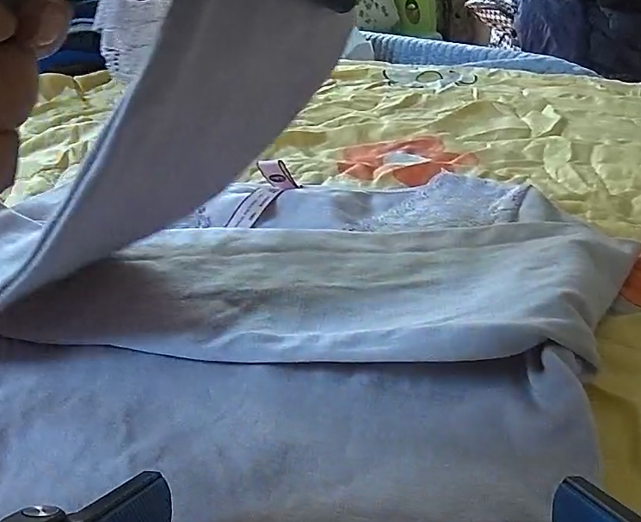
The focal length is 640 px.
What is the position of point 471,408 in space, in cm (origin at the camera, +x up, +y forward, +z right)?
(-4.7, 19.9, 4.9)

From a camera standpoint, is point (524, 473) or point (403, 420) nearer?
point (524, 473)

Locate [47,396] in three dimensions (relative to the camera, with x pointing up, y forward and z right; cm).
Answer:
(-4.7, 21.6, -10.0)

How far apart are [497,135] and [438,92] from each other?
164 mm

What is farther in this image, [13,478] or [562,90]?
[562,90]

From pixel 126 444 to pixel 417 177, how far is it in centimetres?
26.4

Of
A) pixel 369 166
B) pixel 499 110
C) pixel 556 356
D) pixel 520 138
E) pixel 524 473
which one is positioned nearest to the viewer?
pixel 524 473

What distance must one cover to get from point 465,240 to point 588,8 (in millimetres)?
1375

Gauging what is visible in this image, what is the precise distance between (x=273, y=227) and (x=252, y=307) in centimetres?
8.7

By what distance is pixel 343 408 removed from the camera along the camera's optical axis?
20.3 centimetres

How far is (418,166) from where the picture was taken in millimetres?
408

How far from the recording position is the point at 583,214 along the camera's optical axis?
0.347 m

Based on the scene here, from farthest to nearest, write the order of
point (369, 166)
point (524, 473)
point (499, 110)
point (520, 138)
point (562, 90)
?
point (562, 90), point (499, 110), point (520, 138), point (369, 166), point (524, 473)

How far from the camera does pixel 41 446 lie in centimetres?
19.0

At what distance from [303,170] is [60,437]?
0.875 feet

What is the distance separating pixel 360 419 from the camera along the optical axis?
0.650ft

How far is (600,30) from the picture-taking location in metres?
1.371

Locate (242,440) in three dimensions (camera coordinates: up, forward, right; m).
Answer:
(-0.055, 0.191, -0.025)

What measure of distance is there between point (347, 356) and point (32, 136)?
0.471 meters

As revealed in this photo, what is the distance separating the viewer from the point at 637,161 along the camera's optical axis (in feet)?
1.389

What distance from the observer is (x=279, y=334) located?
241mm

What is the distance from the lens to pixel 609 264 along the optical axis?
0.852ft

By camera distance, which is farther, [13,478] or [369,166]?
[369,166]
